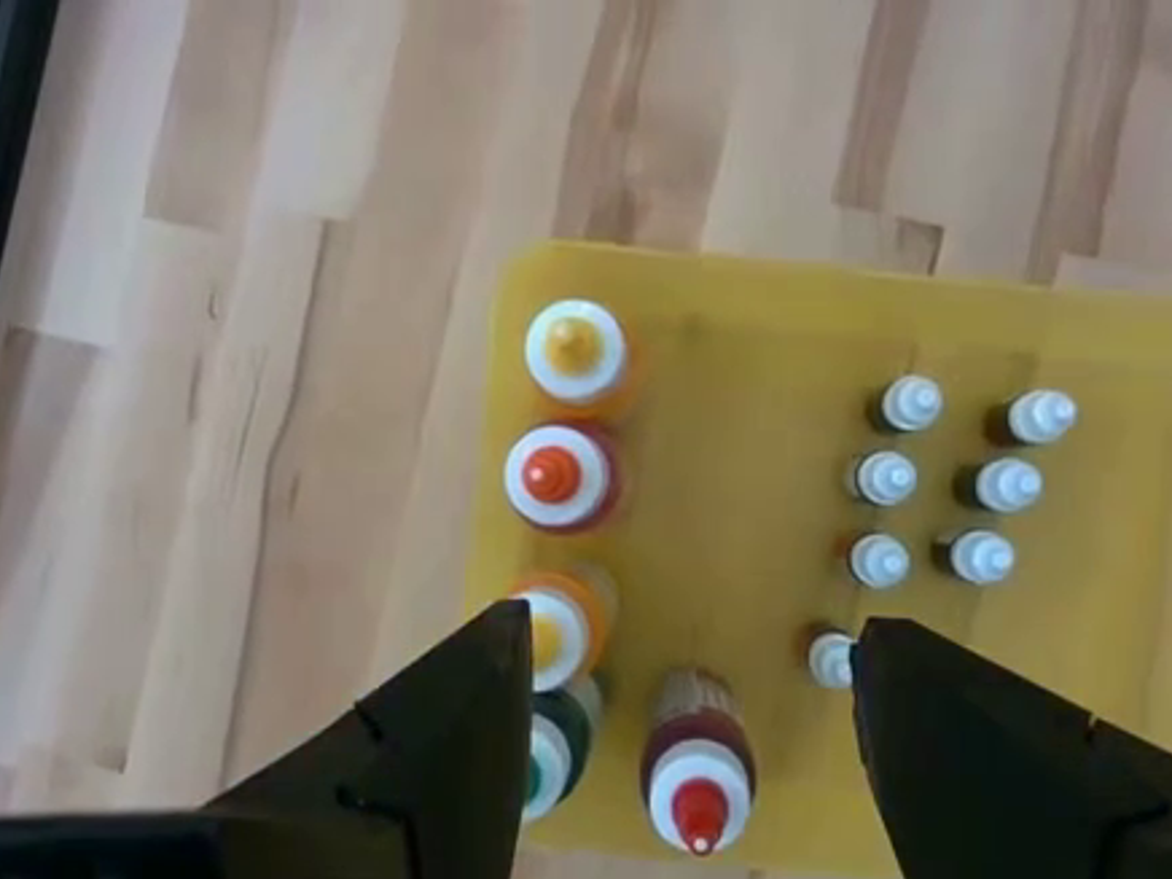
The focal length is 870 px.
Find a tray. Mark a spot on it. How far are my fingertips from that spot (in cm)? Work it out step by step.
Where the fingertips would meet: at (703, 645), depth: about 11.0 cm
Tray: at (1154, 700), depth: about 32.0 cm
Forward = object depth - fingertip depth = 32.0 - 11.0 = 21.0 cm
Right of the fingertips: about 18.7 cm
Down from the fingertips: about 5.8 cm
Total distance = sqrt(forward^2 + right^2 + down^2) = sqrt(21.0^2 + 18.7^2 + 5.8^2) = 28.7 cm
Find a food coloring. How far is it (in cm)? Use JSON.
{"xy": [571, 487], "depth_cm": 23.3}
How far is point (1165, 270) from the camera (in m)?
0.320
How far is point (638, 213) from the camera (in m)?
0.332
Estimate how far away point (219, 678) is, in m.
0.342
